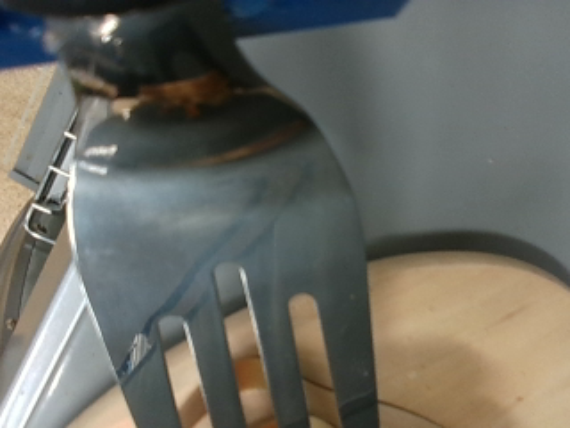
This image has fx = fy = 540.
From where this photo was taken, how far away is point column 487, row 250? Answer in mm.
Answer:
167mm.
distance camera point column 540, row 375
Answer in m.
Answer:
0.165m.
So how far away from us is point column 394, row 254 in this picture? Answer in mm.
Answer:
163mm.
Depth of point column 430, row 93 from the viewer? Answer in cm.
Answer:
14.7cm.
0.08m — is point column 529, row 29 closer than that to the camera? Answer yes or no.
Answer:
No.
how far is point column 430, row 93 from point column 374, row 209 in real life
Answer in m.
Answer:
0.035m.
